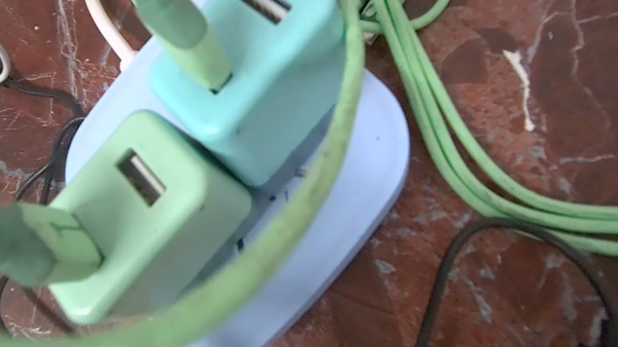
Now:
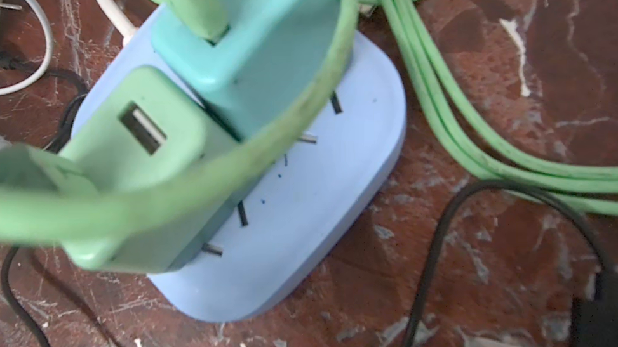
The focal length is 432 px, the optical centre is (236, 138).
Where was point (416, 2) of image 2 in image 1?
[419, 30]
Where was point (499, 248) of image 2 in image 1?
[502, 287]
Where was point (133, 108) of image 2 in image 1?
[131, 155]
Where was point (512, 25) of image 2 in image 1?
[515, 56]
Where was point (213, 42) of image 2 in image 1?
[215, 90]
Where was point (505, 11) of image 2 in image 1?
[509, 42]
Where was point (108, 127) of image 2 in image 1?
[105, 176]
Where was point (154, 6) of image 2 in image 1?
[152, 26]
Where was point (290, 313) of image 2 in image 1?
out of view
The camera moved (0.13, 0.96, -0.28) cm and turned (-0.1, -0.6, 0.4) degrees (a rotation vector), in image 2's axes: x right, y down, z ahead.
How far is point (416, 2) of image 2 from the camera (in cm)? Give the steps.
Same point in image 1: (419, 30)
Lens distortion: small, but non-square pixels can throw off triangulation
Depth by eye ≈ 16.1 cm
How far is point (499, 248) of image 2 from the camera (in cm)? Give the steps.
Same point in image 1: (502, 287)
Lens distortion: small, but non-square pixels can throw off triangulation
Depth by eye ≈ 13.2 cm
